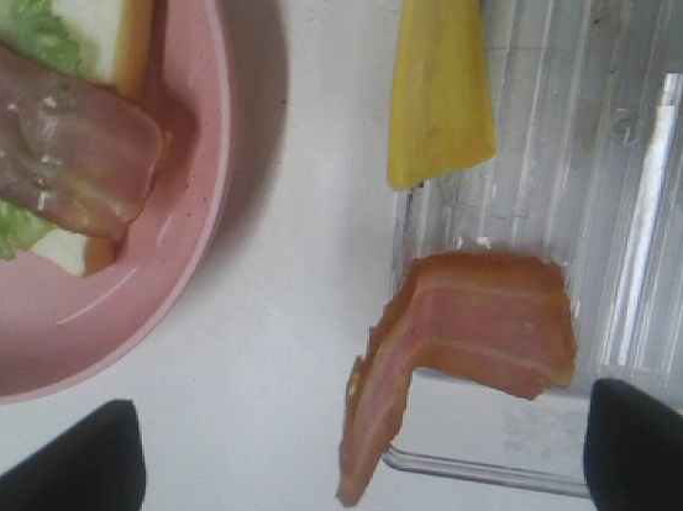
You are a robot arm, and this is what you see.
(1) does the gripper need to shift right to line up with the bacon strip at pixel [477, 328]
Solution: yes
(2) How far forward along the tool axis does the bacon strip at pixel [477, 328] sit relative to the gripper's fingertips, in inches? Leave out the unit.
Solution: 3.5
